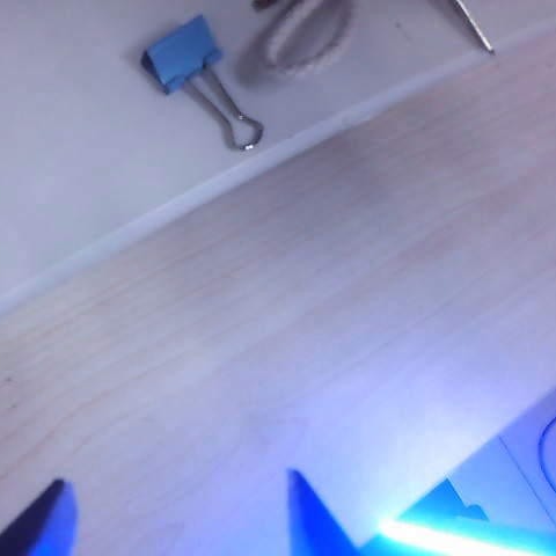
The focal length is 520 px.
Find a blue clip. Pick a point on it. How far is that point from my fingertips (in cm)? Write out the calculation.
Where the fingertips would meet: at (179, 490), depth ~ 9.5 cm
Blue clip: at (187, 52), depth ~ 18.6 cm
Forward = object depth - fingertip depth = 18.6 - 9.5 = 9.1 cm
Right of the fingertips ~ -0.6 cm
Down from the fingertips ~ -11.8 cm
Total distance = sqrt(forward**2 + right**2 + down**2) = sqrt(9.1**2 + (-0.6)**2 + (-11.8)**2) = 14.9 cm
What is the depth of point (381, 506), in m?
0.234
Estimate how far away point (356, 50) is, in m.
0.209
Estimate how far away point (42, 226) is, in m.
0.173
